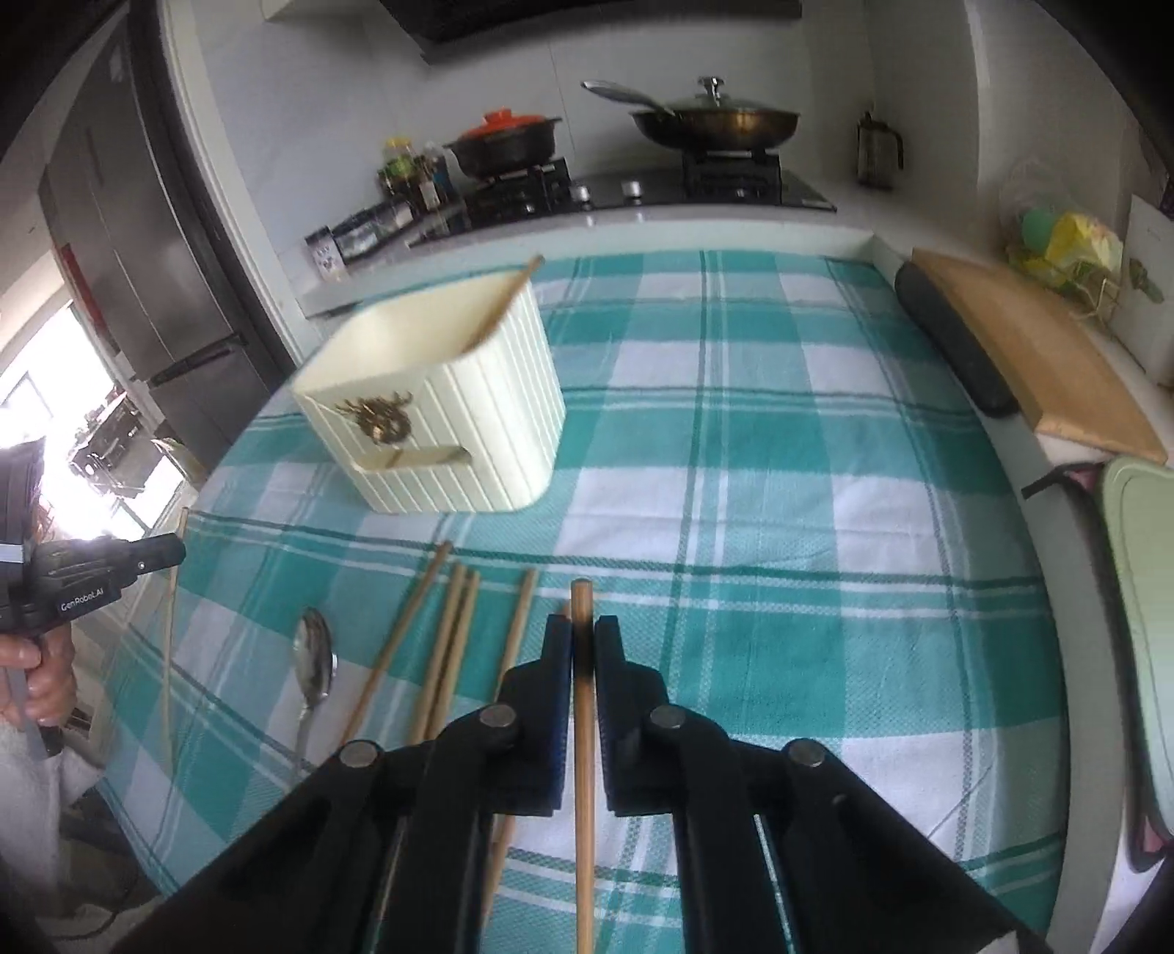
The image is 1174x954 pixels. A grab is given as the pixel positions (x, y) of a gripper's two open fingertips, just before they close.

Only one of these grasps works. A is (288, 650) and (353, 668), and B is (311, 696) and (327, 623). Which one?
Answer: A

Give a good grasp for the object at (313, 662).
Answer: [[285, 650], [360, 659]]

